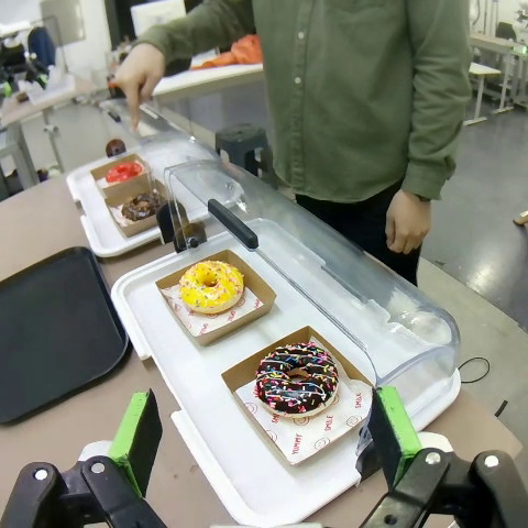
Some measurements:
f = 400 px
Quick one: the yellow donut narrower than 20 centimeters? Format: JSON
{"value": true}
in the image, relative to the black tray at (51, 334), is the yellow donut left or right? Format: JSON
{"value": "right"}
